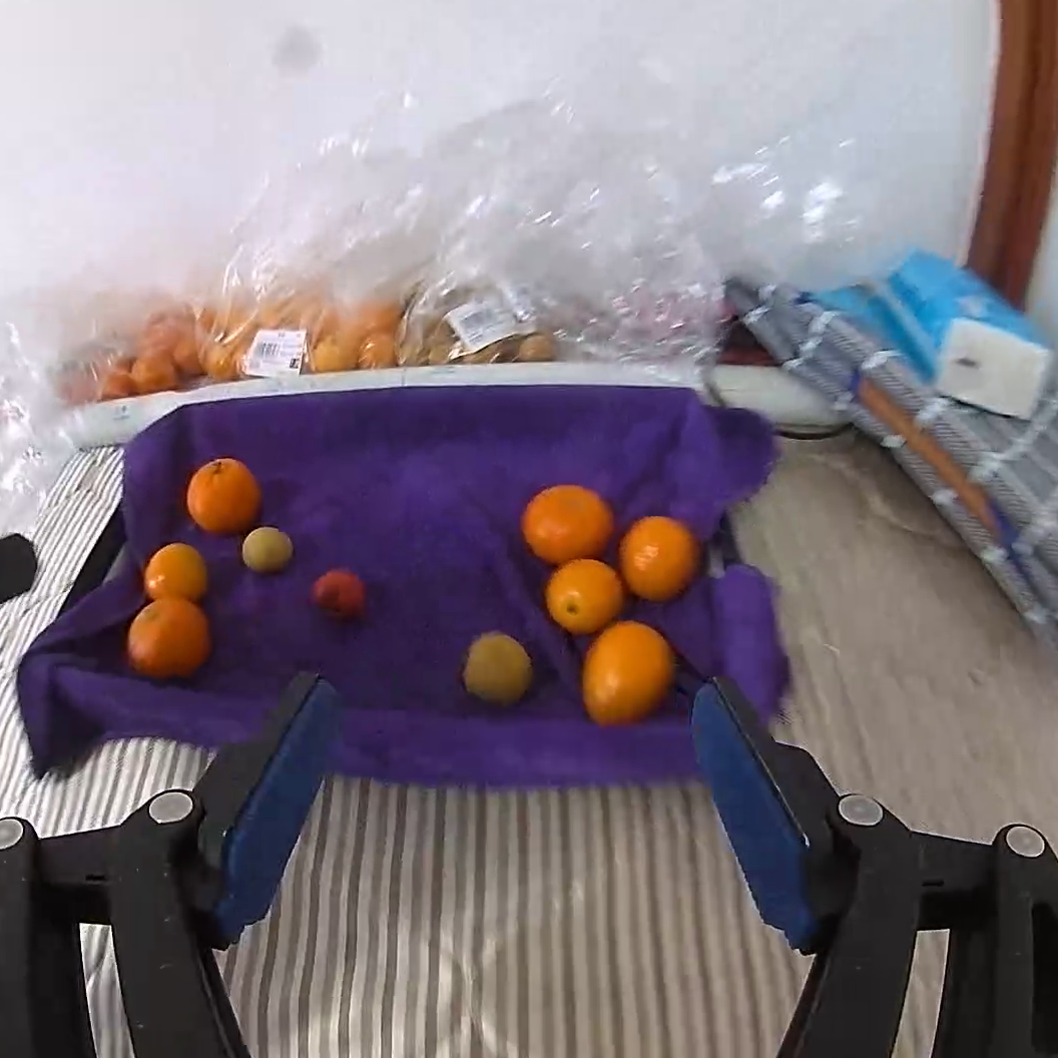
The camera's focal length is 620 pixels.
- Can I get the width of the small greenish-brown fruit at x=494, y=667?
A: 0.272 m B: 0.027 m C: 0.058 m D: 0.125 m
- B
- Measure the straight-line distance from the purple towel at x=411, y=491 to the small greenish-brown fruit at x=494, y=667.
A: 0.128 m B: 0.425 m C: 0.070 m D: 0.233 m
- A
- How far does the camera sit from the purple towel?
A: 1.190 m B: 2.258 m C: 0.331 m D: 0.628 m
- C
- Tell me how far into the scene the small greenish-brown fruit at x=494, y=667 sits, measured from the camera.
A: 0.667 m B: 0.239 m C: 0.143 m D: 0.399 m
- B
